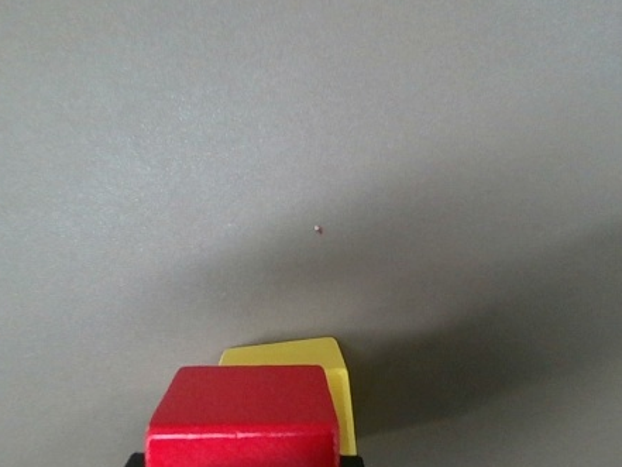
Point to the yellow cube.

x=301, y=353

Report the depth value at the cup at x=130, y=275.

no cup visible

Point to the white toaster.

not visible

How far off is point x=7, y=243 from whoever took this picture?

22.0 centimeters

